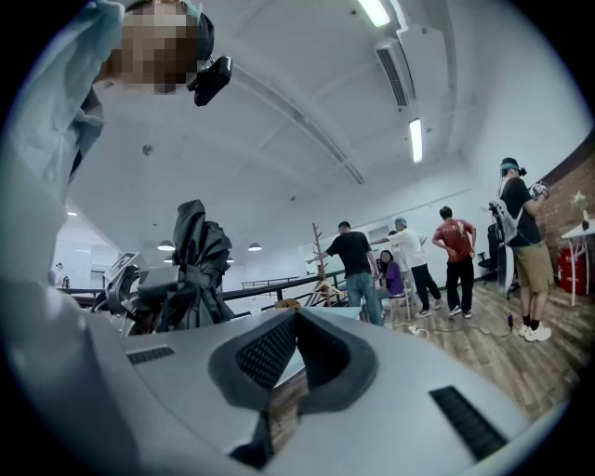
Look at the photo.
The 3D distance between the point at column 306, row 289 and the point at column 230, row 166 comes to 4.27 m.
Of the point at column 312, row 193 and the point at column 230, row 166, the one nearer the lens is the point at column 230, row 166.
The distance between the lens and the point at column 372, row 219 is 3.86 m.
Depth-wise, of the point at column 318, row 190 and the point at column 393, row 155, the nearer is the point at column 393, row 155.
